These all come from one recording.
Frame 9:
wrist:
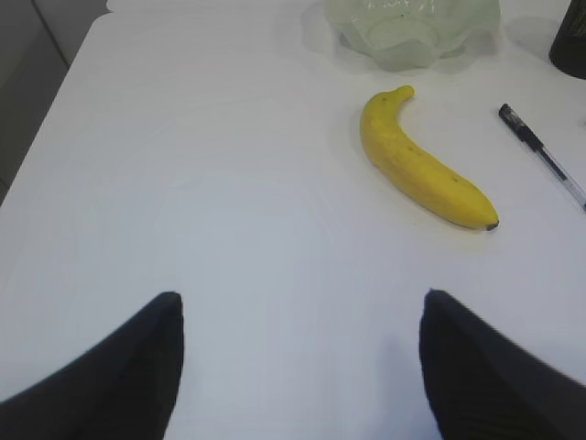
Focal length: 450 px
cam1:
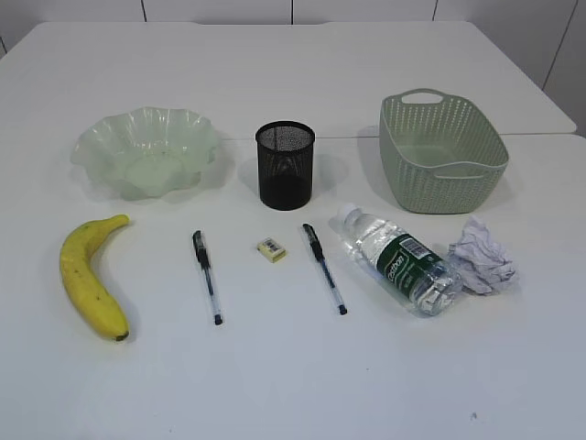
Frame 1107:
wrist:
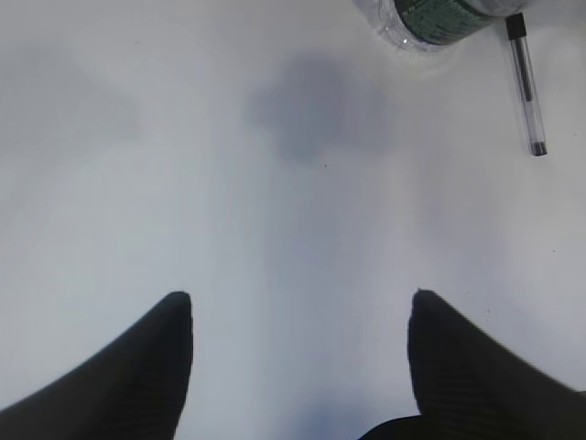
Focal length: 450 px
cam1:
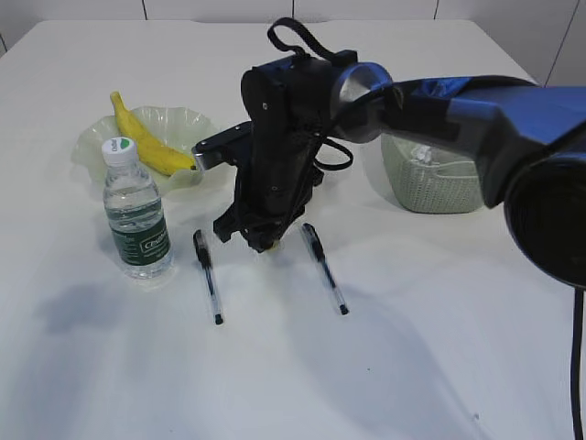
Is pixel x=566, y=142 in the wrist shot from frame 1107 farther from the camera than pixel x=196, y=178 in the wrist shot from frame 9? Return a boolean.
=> False
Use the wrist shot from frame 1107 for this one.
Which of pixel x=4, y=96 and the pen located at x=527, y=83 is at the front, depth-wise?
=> Pixel x=4, y=96
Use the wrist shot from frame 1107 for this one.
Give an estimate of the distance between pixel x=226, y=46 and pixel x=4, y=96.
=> 12.9 cm
